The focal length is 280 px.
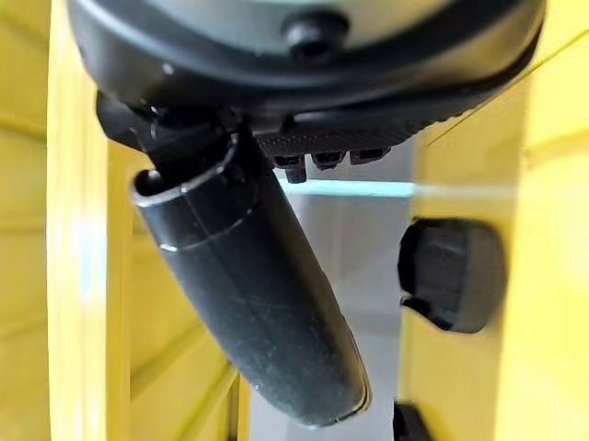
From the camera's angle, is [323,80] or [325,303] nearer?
[323,80]

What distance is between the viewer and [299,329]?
7.4 cm

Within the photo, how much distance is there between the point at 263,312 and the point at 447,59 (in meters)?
0.064

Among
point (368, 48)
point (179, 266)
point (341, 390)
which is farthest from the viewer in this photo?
point (341, 390)

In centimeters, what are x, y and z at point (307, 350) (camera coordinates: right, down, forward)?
(0.4, 3.4, 7.7)

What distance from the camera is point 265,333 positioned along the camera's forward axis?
0.072 metres

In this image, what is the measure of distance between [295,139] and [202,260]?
0.038 m

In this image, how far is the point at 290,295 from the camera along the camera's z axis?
7.0cm

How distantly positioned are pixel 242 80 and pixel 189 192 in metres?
0.024

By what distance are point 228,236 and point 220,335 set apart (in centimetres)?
3.1

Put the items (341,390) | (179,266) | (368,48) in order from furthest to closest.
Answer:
1. (341,390)
2. (179,266)
3. (368,48)

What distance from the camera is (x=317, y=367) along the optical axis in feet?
0.264

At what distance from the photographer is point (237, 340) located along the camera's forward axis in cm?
7.4

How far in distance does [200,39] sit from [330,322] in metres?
0.071

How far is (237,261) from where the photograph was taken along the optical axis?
63mm

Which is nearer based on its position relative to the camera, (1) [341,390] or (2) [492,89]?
(2) [492,89]

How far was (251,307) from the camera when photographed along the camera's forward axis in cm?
6.8

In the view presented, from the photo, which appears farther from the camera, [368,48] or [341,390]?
[341,390]

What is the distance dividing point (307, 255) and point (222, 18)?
0.052 m

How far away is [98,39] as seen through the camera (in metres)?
0.044

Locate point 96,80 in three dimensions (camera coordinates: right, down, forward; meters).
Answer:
(-0.037, -0.028, 0.052)

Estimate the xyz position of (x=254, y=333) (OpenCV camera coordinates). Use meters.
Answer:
(-0.011, 0.028, 0.072)

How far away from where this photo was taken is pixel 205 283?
2.56 inches
